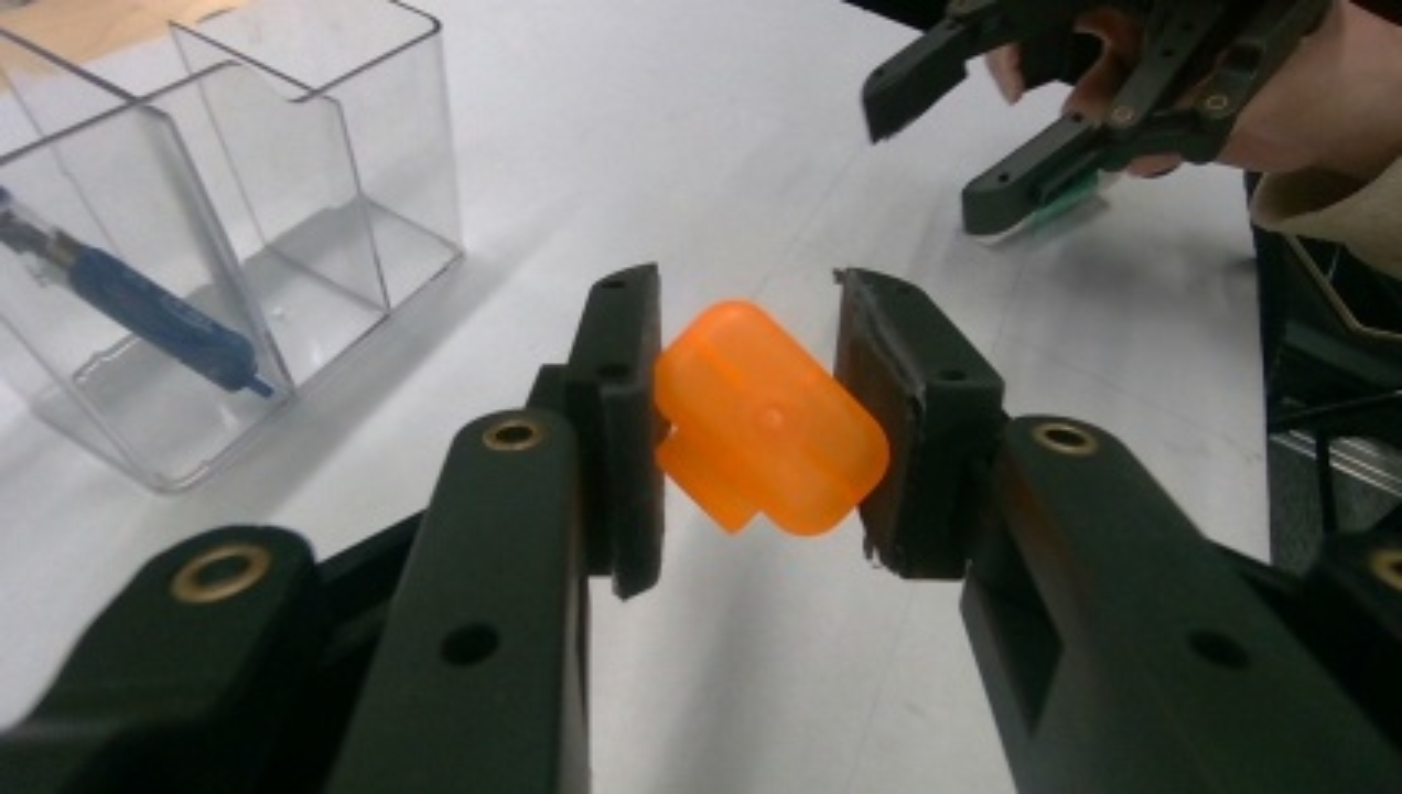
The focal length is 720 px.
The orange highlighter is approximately 3 centimeters in width.
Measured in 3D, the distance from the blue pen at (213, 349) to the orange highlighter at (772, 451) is 17 centimeters.
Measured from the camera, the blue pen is 19 centimeters away.
